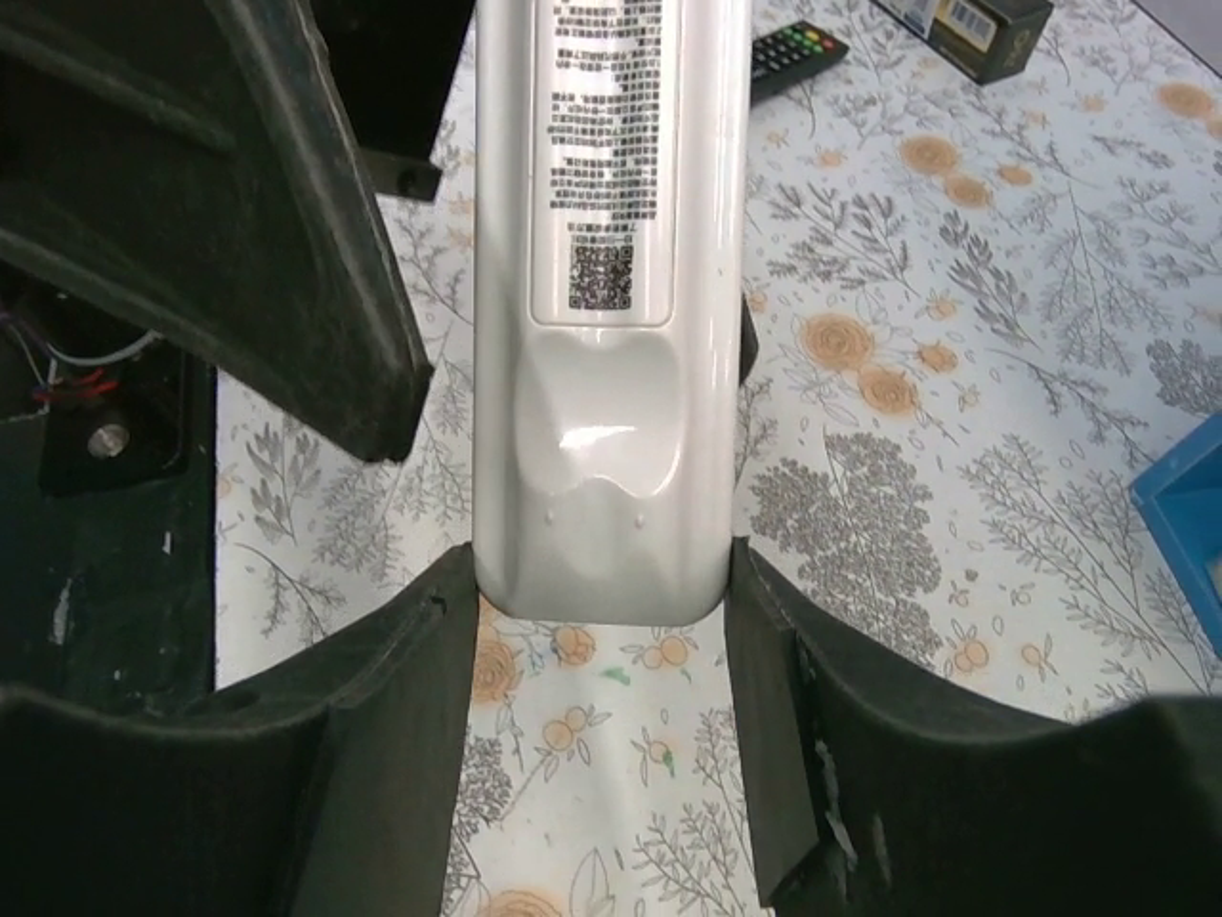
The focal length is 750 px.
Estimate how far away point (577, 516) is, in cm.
13.2
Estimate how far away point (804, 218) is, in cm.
46.5
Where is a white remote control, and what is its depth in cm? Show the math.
Position in the image: (613, 100)
Edges: (476, 312), (740, 313)
Apparent size = sqrt((740 - 476)^2 + (313 - 312)^2) = 264 px
Physical size: about 4.6 cm
Distance from the camera = focal length * physical size / apparent size = 750 * 4.6 / 264 = 13.1 cm
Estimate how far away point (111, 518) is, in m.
0.37
